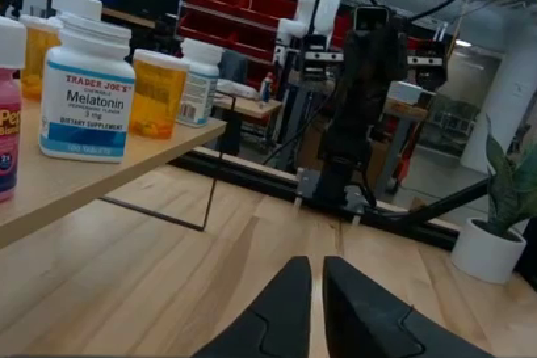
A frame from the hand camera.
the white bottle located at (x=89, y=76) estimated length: 7.9 cm
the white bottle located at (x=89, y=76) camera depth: 24.0 cm
